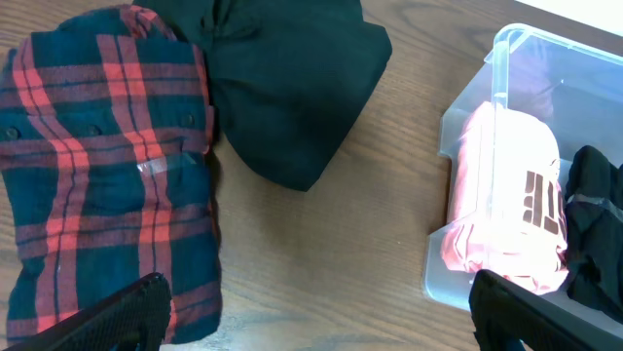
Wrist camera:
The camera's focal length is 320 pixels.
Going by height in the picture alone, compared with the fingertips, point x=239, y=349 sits lower.
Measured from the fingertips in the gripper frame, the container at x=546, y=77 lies 0.241 m right, 0.022 m up and 0.265 m forward.
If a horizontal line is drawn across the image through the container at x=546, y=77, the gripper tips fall below it.
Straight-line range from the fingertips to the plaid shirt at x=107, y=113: 0.261 m.
